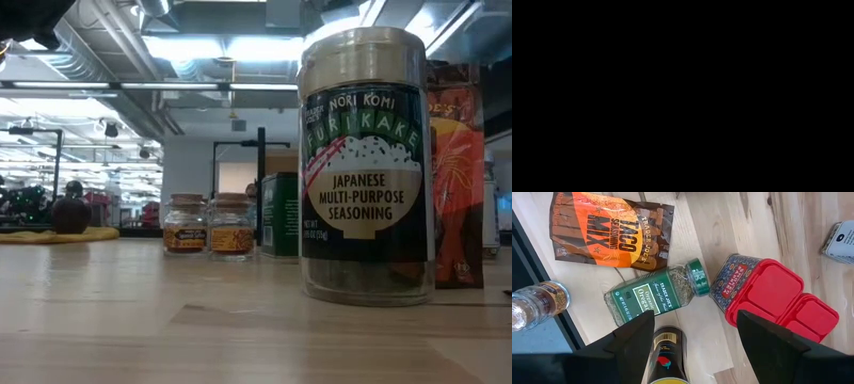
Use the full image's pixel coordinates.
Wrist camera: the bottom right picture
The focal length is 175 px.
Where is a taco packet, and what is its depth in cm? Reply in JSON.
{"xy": [608, 229], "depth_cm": 18.6}
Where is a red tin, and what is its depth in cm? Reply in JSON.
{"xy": [768, 293], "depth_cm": 14.5}
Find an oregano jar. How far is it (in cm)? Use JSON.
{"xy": [657, 296], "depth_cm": 17.9}
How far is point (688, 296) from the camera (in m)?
0.188
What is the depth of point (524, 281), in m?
0.207
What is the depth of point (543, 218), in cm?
19.1
